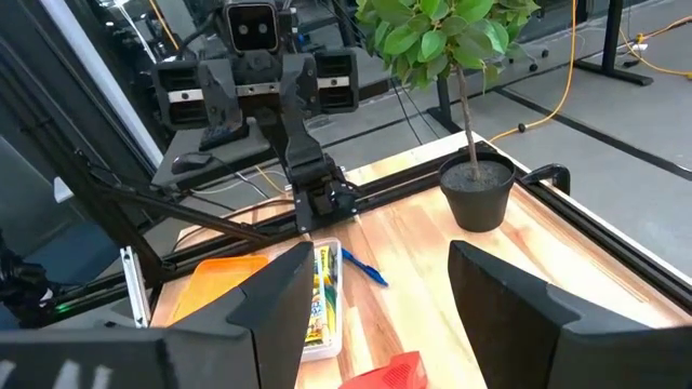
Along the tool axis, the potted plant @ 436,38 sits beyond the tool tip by 0.314 metres.
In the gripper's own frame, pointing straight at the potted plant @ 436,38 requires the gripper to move up.
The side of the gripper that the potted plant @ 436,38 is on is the right.
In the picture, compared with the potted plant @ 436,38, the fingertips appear lower.
